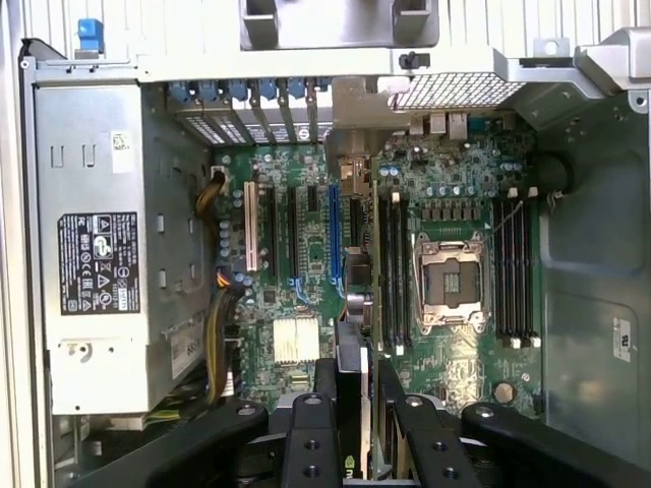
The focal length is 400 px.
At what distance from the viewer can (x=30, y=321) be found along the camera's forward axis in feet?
0.83

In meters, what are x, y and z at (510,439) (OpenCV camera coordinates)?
(0.045, 0.047, 0.098)

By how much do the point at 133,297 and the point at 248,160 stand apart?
0.19 m

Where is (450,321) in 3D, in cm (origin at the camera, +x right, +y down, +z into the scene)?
(12.3, 7.3, 40.0)

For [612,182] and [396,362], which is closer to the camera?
[612,182]

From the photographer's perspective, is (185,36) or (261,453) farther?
(185,36)

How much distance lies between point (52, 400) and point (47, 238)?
0.11 m

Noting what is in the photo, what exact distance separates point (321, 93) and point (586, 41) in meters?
0.32

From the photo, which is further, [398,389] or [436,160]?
[436,160]

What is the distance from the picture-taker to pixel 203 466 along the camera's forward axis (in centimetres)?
9.2

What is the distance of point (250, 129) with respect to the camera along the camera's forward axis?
0.34 metres

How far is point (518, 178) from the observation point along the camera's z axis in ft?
1.31

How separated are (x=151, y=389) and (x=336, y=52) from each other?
24.6cm

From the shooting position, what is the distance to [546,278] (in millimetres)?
396

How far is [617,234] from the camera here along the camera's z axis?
0.30 metres

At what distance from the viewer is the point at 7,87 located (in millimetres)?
384

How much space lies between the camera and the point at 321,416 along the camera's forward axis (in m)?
0.10
